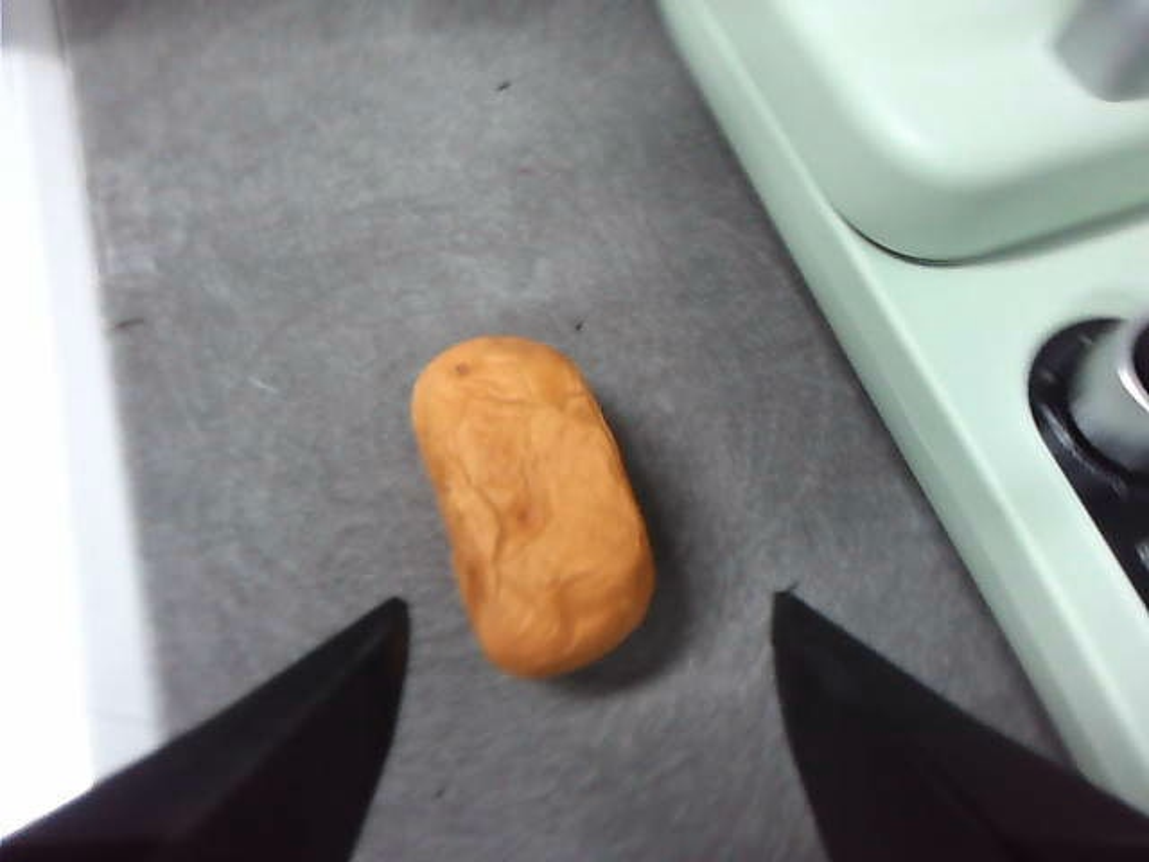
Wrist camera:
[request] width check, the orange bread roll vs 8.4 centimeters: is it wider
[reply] No
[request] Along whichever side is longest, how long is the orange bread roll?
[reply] Approx. 8.7 centimeters
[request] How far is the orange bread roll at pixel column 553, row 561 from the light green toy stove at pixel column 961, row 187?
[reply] Approx. 12.8 centimeters
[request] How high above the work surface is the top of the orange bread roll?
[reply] Approx. 4.7 centimeters
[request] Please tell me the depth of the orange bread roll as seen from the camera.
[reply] Approx. 18.3 centimeters
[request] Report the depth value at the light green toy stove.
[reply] Approx. 18.8 centimeters
